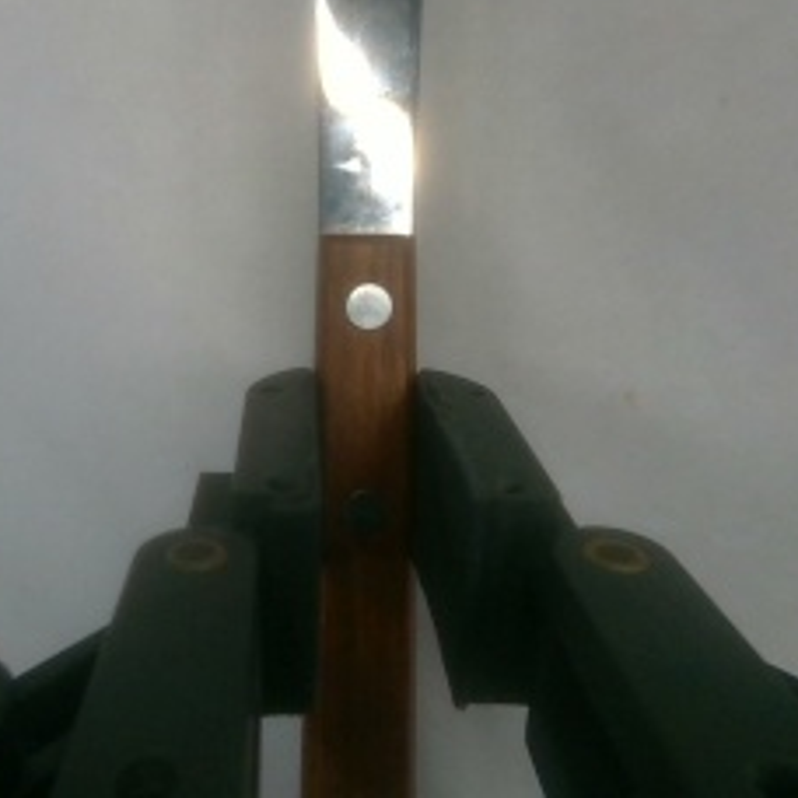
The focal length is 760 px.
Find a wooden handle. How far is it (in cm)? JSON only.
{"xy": [355, 733], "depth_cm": 9.1}
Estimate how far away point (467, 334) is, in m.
0.124
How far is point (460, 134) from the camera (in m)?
0.125
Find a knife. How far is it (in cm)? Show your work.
Position in the image: (365, 15)
Endpoints: (321, 377), (412, 378)
Size in pixels = sqrt((412 - 321)^2 + (378 - 377)^2) = 91 px
Real size ≈ 1.1 cm
Distance from the camera = focal length * real size / size in pixels = 760 * 1.1 / 91 = 9.2 cm
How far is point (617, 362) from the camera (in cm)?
12.2
